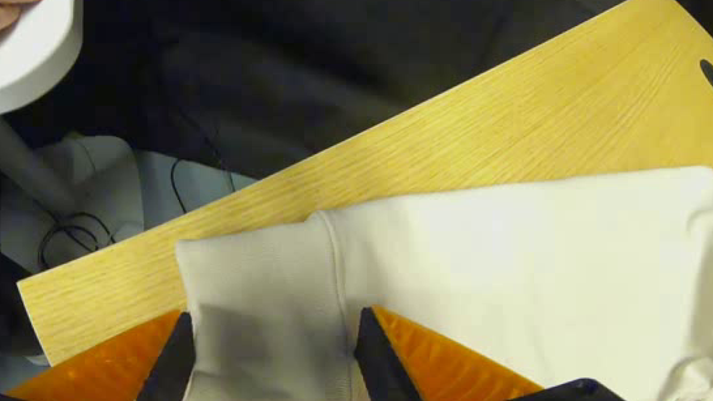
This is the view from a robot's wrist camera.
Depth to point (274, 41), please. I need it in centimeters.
78.0 cm.
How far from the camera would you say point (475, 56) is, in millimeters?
806 mm.
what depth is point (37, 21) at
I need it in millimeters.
171 mm.
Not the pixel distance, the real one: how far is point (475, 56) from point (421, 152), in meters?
0.714 m.
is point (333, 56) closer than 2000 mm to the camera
Yes.
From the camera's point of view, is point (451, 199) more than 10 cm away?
Yes.
